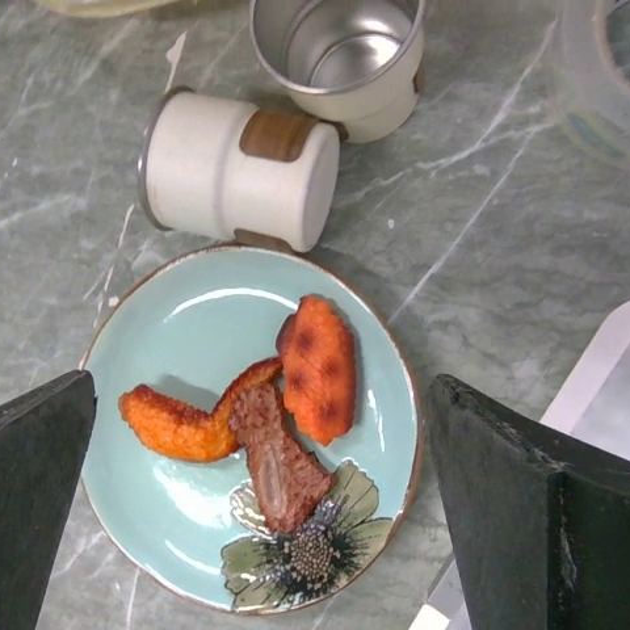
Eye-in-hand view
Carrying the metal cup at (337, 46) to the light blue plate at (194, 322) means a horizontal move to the left in the frame.
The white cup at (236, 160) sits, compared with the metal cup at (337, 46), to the left in the photo.
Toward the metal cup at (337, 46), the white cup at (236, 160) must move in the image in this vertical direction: up.
